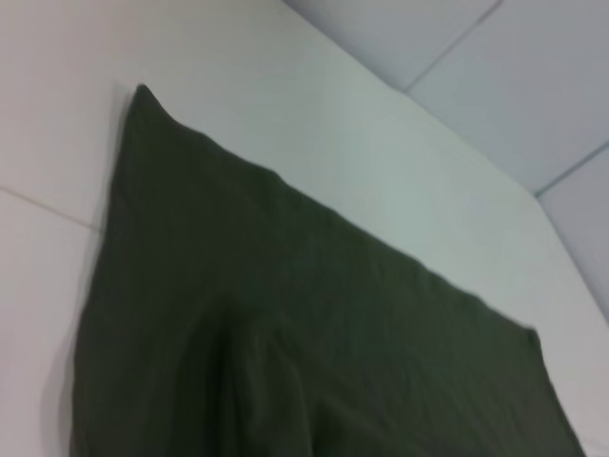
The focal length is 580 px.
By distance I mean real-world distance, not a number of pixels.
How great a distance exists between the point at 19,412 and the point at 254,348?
0.143m

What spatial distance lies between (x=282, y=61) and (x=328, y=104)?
0.244 feet

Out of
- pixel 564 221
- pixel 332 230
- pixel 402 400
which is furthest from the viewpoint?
pixel 564 221

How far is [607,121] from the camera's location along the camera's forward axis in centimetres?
100.8

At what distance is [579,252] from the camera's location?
1.026 meters

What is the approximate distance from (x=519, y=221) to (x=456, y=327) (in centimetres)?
45.4

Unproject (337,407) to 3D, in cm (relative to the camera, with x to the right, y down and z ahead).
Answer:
(2.5, 11.3, 37.3)

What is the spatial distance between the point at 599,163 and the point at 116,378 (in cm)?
101.1

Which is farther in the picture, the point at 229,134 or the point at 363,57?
the point at 363,57

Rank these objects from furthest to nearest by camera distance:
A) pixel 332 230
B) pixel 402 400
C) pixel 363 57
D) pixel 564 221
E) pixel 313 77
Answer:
pixel 564 221, pixel 363 57, pixel 313 77, pixel 332 230, pixel 402 400

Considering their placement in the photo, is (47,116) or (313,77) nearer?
(47,116)

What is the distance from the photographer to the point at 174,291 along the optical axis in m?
0.339

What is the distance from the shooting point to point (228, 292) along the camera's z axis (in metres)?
0.370

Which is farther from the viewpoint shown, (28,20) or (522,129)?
(522,129)

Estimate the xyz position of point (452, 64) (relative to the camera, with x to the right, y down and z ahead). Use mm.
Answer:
(243, -265, 921)

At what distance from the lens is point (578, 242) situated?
40.80 inches

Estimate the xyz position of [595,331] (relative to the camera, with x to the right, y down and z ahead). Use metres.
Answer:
(0.433, 0.146, 0.854)

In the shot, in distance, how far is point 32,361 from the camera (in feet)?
0.849

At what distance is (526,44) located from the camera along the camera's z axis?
0.901m

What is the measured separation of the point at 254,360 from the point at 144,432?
91mm

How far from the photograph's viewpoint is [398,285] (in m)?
0.533

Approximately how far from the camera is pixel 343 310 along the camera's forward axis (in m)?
0.447

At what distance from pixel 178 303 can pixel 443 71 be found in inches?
28.76
